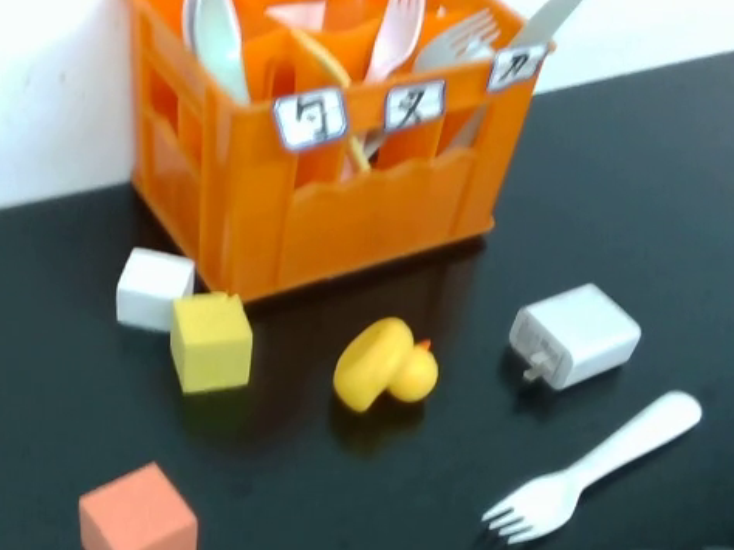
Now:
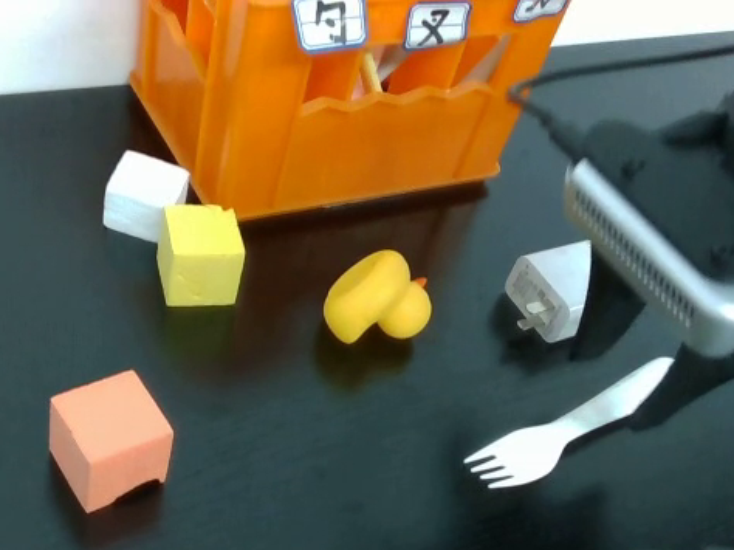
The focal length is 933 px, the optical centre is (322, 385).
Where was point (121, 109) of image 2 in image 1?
[125, 206]
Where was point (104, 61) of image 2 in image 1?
[105, 163]
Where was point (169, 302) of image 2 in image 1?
[185, 389]
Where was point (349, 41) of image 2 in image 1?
[330, 134]
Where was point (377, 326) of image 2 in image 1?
[386, 392]
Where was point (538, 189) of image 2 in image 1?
[533, 238]
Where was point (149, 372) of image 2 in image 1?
[170, 461]
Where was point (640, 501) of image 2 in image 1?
[661, 539]
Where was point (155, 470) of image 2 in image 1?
out of view
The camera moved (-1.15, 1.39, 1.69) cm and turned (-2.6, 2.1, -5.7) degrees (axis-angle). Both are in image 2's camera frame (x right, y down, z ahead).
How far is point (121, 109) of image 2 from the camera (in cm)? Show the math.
In image 1: (125, 206)
Lens distortion: small
Corrected for the turn = (125, 206) rotated by (2.6, -2.1, 5.7) degrees = (108, 139)
Parallax in y = 139 - 109 = 30 px
Pixels from centre = 139 - 385 = -246 px
Depth = (focal length · move down - pixels from centre · move ahead) / parallax = (933 · 1.39 - (-246) · 1.69) / 30 = (1296.87 - (-415.74)) / 30 = 1712.61 / 30 = 57.1 cm
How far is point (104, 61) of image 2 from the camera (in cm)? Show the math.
In image 1: (105, 163)
Lens distortion: small
Corrected for the turn = (105, 163) rotated by (2.6, -2.1, 5.7) degrees = (92, 93)
Parallax in y = 93 - 61 = 32 px
Pixels from centre = 93 - 385 = -292 px
Depth = (focal length · move down - pixels from centre · move ahead) / parallax = (933 · 1.39 - (-292) · 1.69) / 32 = (1296.87 - (-493.48)) / 32 = 1790.35 / 32 = 55.9 cm
